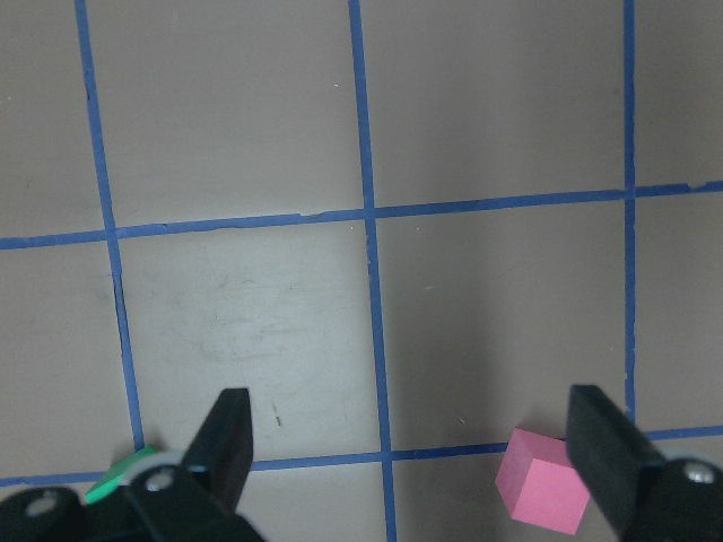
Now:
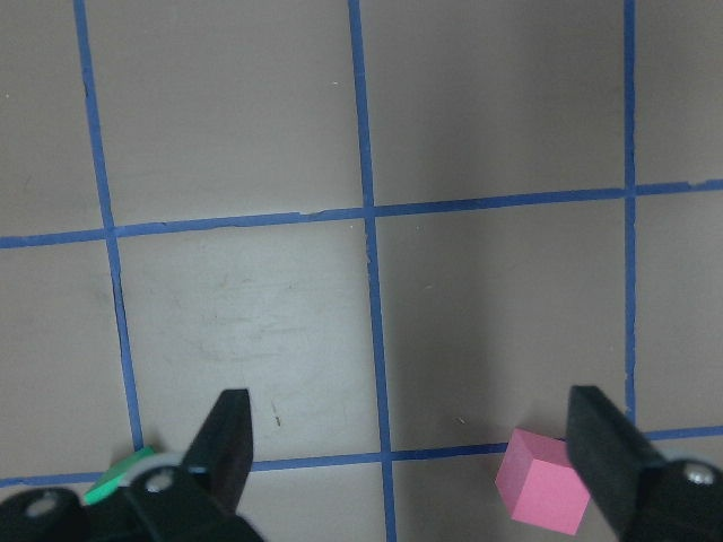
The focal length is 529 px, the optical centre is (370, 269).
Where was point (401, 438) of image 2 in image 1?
[401, 438]
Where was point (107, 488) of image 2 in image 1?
[108, 487]
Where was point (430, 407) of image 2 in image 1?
[431, 407]
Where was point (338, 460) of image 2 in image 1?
[338, 460]
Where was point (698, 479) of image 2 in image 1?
on the gripper
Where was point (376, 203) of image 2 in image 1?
[377, 205]
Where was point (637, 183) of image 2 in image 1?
[637, 185]
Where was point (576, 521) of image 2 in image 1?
[576, 520]
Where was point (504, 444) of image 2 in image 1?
[504, 444]
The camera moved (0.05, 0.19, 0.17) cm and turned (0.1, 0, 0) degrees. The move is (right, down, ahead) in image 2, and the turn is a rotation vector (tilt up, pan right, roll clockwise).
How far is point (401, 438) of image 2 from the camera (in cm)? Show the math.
In image 1: (401, 438)
Lens distortion: small
Corrected for the turn = (401, 438) rotated by (-0.1, 0, 0) degrees = (401, 439)
Parallax in y = 439 − 438 = 1 px, too small to triangulate
Estimated depth ≈ 50.5 cm
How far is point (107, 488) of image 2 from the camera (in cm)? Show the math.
In image 1: (108, 487)
Lens distortion: small
Corrected for the turn = (108, 487) rotated by (-0.1, 0, 0) degrees = (108, 488)
Parallax in x = 108 − 107 = 1 px, too small to triangulate
Estimated depth ≈ 45.4 cm
